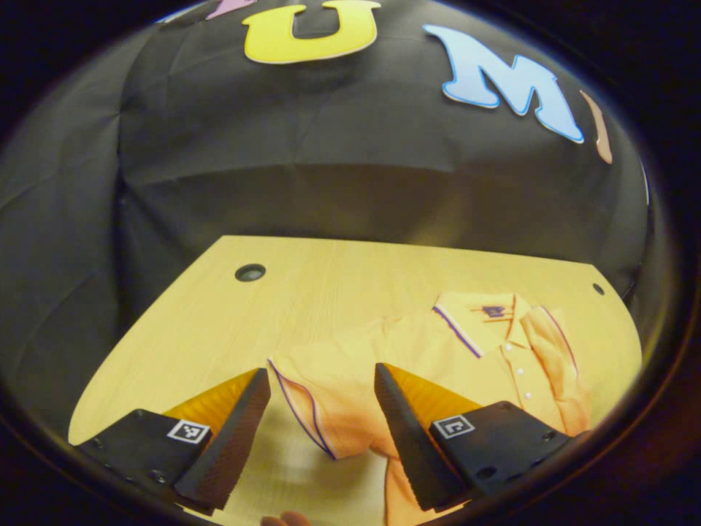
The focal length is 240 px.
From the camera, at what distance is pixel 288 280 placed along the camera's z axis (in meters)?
0.38

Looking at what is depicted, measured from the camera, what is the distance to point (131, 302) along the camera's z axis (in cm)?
55.4

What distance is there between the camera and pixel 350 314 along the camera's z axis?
1.043ft

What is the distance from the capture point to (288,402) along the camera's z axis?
0.18m

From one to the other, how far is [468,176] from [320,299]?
41.2cm

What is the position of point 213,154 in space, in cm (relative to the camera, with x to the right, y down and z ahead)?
(-30.7, -29.2, 41.9)

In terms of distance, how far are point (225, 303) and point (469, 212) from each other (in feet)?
1.71

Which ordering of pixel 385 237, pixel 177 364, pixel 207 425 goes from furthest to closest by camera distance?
1. pixel 385 237
2. pixel 177 364
3. pixel 207 425

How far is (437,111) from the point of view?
356mm

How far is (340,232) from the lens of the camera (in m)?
0.52

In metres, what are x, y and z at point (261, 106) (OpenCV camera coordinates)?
(-0.173, -0.385, 0.367)

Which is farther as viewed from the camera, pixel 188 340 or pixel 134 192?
pixel 134 192

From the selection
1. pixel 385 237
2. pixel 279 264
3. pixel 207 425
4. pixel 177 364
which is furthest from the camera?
pixel 385 237

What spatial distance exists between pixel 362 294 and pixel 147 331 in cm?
34.4

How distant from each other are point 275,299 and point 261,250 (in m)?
0.18

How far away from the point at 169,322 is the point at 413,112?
23.77 inches

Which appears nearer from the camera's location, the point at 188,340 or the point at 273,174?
the point at 188,340

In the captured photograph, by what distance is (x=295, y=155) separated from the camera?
0.42m

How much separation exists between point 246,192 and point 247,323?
1.139ft

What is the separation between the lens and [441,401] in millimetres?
92

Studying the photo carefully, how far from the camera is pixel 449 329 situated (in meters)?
0.29

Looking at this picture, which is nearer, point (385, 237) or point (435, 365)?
point (435, 365)

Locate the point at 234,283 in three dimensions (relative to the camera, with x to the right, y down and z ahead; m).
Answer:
(-0.195, 0.039, 0.359)
